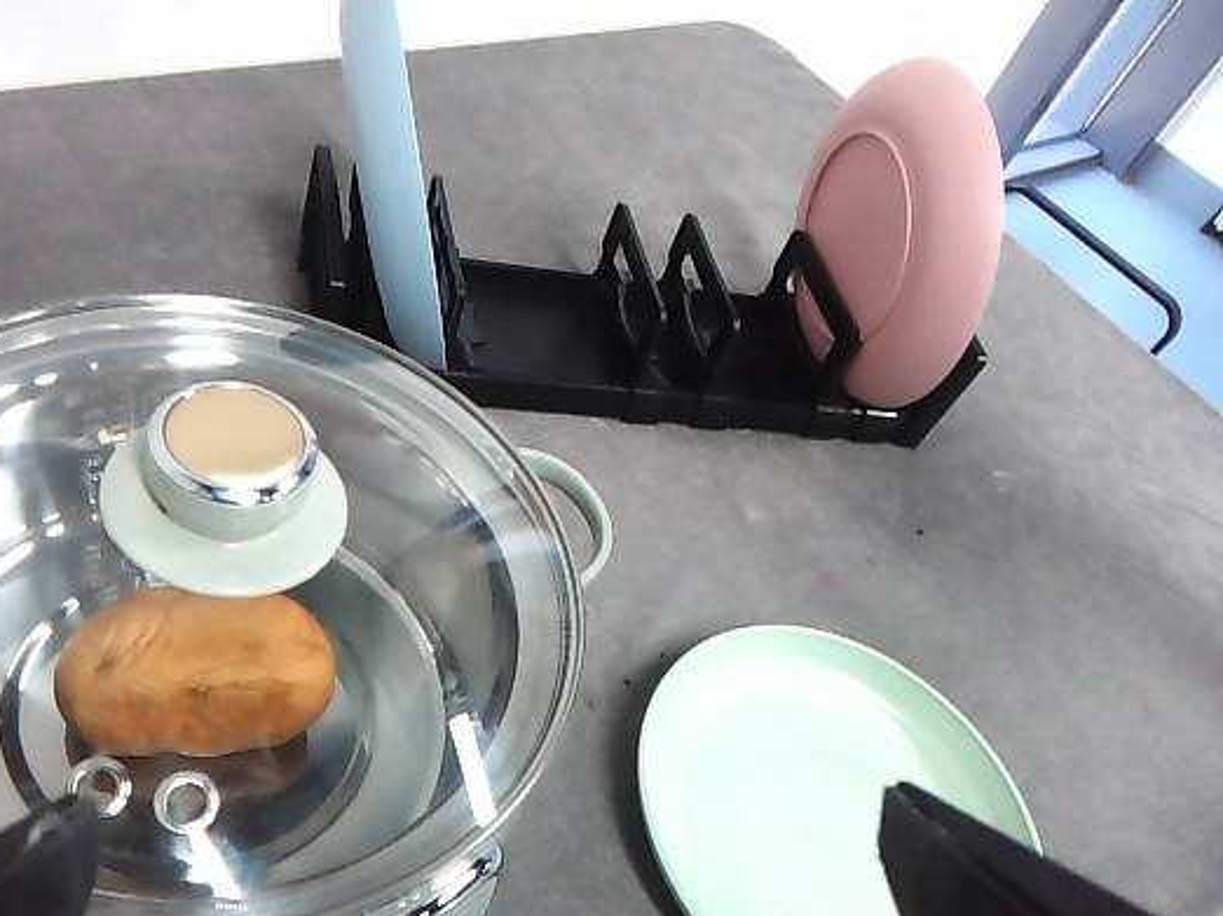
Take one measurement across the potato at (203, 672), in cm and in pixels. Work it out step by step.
True size ≈ 9.2 cm
Endpoints: (57, 672), (333, 672)
Size in the image = 333 - 57 = 276 px
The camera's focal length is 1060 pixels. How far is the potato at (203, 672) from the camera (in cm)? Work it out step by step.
Distance from the camera = focal length × true size / size in the image = 1060 × 9.2 / 276 = 35.3 cm
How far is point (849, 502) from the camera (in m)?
0.663
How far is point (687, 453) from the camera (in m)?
0.651
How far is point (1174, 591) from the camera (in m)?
0.694
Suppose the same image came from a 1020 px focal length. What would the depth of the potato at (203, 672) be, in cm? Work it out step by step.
Distance from the camera = focal length × true size / size in the image = 1020 × 9.2 / 276 = 34.0 cm
